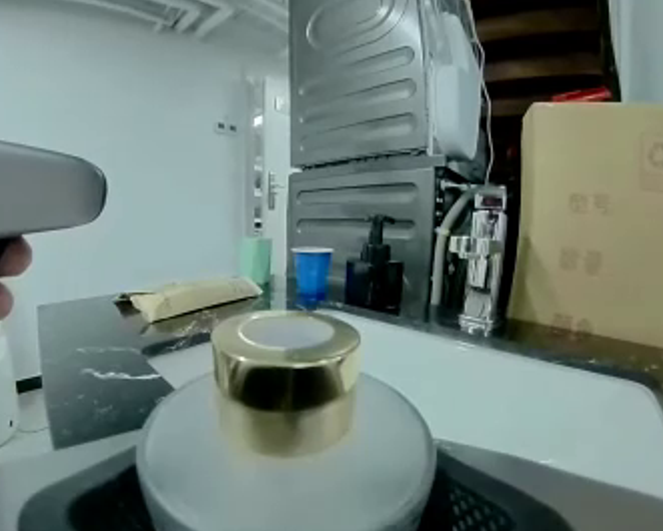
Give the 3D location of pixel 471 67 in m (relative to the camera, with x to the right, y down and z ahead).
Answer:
(0.431, -0.597, 0.811)

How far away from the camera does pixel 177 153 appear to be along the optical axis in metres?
1.99

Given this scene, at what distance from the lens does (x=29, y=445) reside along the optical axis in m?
0.94

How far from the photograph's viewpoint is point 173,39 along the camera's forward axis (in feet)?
5.94

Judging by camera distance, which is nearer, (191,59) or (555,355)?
(555,355)

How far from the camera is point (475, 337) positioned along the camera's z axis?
350 millimetres

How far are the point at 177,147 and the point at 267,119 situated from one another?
0.83 metres

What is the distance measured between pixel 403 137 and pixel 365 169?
0.13m

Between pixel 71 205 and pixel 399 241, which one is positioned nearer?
pixel 71 205

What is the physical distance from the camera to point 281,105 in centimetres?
256.6

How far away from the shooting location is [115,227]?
171.4cm

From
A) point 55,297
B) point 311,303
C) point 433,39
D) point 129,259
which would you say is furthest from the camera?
point 129,259

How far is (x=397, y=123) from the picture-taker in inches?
29.17

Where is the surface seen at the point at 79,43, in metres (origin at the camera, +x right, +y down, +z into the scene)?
(-1.553, -1.487, 1.327)

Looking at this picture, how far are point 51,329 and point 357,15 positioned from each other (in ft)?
3.35

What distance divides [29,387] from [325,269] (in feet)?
7.26

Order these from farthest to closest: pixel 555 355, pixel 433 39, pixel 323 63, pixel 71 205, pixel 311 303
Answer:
pixel 323 63, pixel 433 39, pixel 311 303, pixel 555 355, pixel 71 205

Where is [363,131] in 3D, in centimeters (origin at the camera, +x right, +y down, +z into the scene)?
(9.1, -36.4, 80.1)

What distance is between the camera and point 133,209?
70.81 inches

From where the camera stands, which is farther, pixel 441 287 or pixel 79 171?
pixel 441 287

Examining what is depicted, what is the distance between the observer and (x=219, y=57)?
2.12 metres

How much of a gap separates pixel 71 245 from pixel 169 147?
3.163ft

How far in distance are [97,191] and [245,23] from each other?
9.437ft
